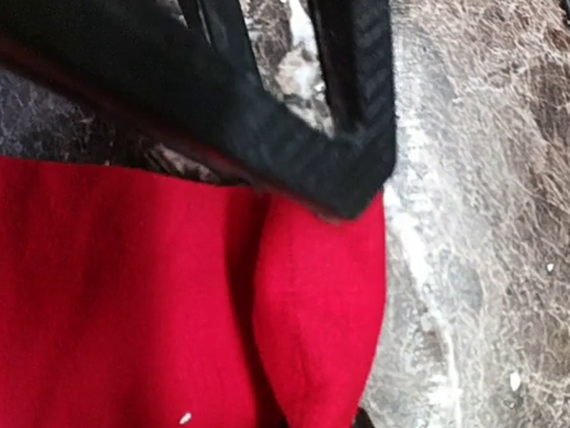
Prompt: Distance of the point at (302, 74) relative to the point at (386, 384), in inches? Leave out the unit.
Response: 3.3

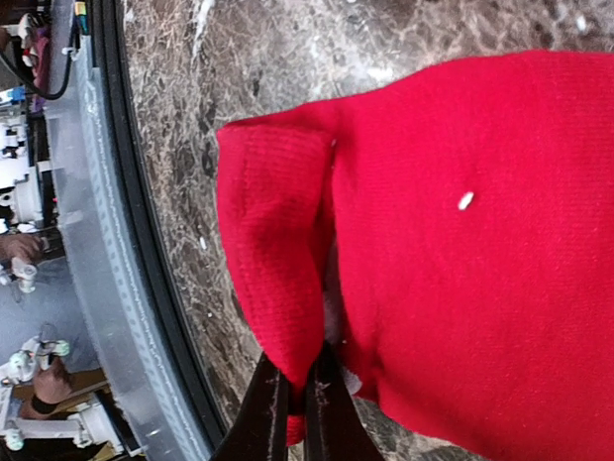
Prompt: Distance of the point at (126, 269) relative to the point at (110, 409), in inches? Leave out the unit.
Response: 28.0

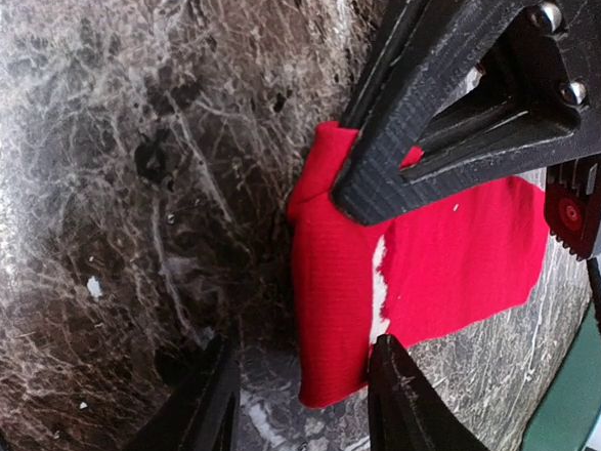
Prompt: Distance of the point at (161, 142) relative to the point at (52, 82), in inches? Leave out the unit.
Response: 1.2

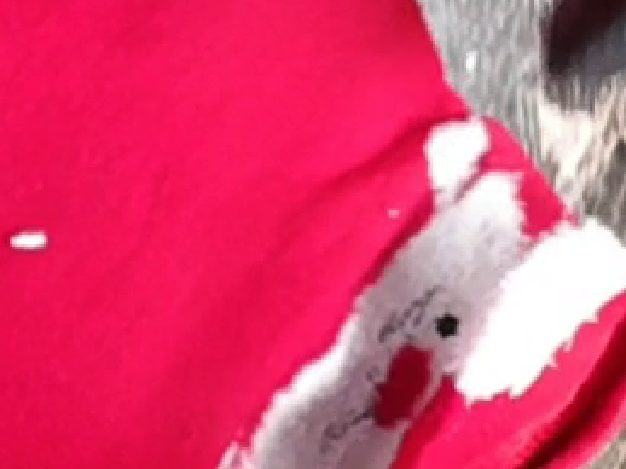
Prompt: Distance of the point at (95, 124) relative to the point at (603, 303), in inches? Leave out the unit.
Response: 2.4

